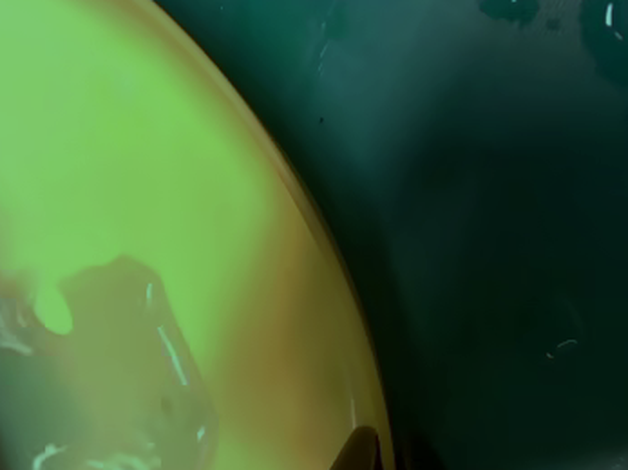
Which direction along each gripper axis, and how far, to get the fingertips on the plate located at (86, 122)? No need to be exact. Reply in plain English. The plate located at (86, 122) is 5cm to the left, 5cm up and 3cm forward.
